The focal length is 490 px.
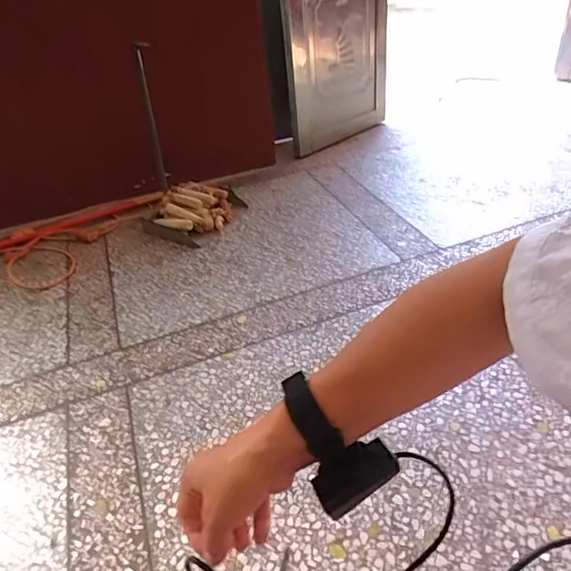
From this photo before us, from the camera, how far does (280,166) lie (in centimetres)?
216.2

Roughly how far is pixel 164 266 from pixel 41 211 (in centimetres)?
63.4

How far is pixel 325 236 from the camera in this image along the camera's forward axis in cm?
167.3

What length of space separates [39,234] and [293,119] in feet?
3.690

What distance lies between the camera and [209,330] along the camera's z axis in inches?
52.77

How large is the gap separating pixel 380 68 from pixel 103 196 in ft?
4.312

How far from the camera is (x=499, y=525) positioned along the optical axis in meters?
0.852

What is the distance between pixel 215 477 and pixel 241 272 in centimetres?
119.2

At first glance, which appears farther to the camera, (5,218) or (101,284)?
(5,218)

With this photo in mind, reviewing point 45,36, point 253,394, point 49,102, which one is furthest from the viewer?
point 49,102

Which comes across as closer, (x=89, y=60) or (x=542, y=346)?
(x=542, y=346)

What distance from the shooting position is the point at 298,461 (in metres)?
0.376

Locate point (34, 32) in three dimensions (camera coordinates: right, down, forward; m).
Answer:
(-0.732, -0.739, 1.430)

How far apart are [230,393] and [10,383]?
57.6 cm

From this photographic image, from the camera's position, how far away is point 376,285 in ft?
4.707

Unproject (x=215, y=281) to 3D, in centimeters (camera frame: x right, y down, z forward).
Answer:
(-21.6, -1.4, 152.4)

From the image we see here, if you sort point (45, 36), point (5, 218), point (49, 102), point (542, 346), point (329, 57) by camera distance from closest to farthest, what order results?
point (542, 346) < point (45, 36) < point (49, 102) < point (5, 218) < point (329, 57)

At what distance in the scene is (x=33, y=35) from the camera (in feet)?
4.719

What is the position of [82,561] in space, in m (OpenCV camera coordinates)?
(-0.361, 0.491, 0.872)

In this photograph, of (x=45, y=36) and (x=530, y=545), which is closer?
(x=530, y=545)

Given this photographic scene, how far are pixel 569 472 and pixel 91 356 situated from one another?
1117 millimetres

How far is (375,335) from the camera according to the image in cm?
34.9

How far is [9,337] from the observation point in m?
1.388
